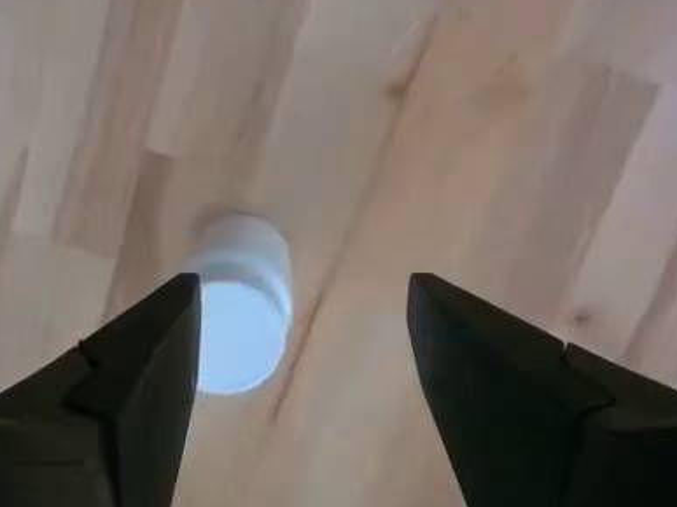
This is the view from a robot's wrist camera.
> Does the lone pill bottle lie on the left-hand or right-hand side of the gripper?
left
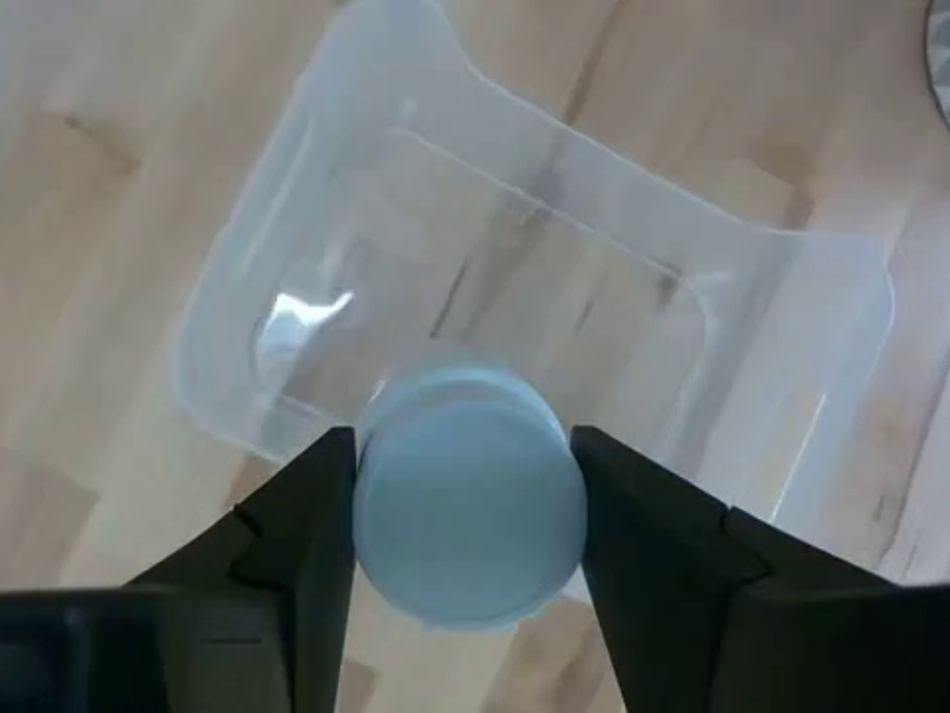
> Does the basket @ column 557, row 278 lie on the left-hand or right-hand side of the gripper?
right
